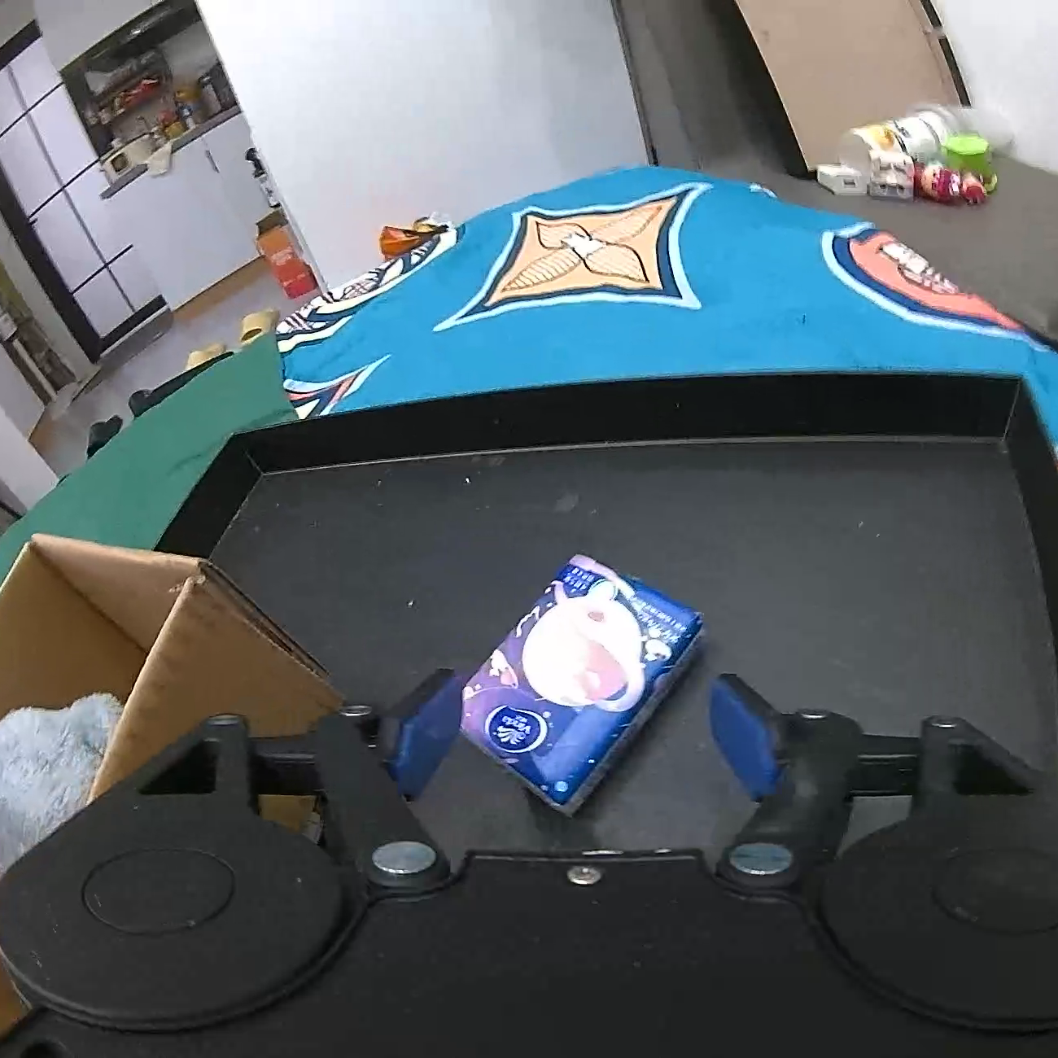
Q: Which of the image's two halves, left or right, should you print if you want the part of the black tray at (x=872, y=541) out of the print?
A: Left
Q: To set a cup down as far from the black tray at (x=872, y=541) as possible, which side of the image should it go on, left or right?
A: Left
